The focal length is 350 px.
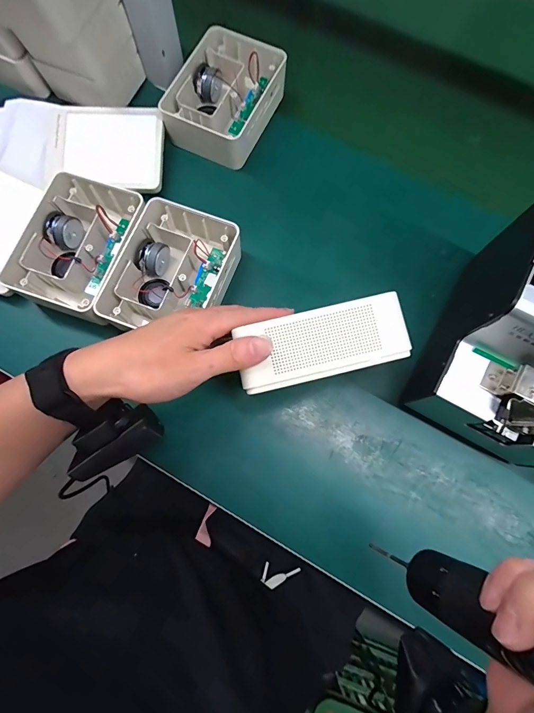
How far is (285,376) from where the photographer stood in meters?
0.271

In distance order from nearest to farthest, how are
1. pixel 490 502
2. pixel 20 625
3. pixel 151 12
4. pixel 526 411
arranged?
pixel 20 625
pixel 526 411
pixel 490 502
pixel 151 12

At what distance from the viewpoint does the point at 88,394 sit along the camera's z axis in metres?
0.243

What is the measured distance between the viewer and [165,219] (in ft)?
1.246

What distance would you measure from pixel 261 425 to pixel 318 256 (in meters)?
0.217

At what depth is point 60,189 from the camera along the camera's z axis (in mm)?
379

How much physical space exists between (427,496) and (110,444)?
29.7 cm

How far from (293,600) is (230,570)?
0.087 m

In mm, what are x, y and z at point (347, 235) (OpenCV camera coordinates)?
(102, -152, 437)

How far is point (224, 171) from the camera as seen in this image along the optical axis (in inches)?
17.02

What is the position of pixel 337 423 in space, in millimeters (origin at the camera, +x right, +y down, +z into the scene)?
(73, 70, 361)

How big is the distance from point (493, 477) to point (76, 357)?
400mm

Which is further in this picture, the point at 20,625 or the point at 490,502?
the point at 490,502

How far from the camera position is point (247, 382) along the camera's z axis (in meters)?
0.273

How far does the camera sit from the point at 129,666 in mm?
251

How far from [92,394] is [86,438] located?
36mm

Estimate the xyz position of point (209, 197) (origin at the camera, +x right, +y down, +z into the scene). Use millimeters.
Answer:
(-70, -193, 422)

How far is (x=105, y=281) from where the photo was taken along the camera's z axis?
1.141 feet

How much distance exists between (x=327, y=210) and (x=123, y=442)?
1.179ft

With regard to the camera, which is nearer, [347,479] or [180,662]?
[180,662]

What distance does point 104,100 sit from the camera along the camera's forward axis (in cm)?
41.6

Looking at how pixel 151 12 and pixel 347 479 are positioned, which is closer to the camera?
pixel 347 479

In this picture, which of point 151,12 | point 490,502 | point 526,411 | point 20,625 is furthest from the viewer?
point 151,12
